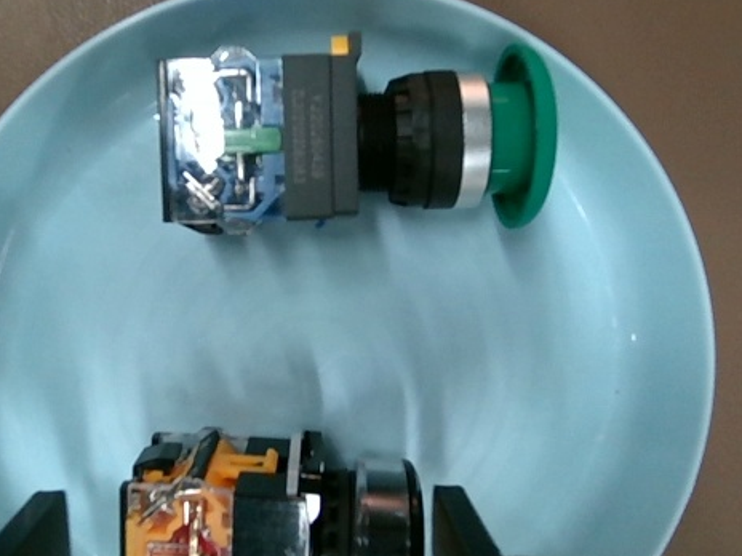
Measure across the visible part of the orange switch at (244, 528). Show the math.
Actual size: about 6.7 cm
Edges: (122, 528), (422, 528)
Apparent size = 422 - 122 = 300 px
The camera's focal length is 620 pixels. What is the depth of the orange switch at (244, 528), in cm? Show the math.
Distance from the camera = focal length * actual size / apparent size = 620 * 6.7 / 300 = 13.8 cm
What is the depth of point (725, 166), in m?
0.156
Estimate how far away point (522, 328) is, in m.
0.158
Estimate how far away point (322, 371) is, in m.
0.160
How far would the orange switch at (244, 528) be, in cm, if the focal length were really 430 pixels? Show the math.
Distance from the camera = focal length * actual size / apparent size = 430 * 6.7 / 300 = 9.6 cm
